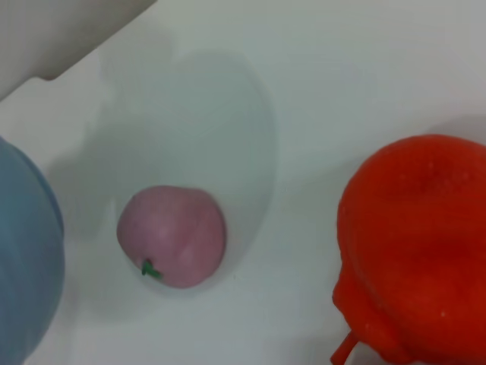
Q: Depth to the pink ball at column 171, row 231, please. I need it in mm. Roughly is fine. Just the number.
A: 251
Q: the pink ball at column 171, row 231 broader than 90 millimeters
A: no
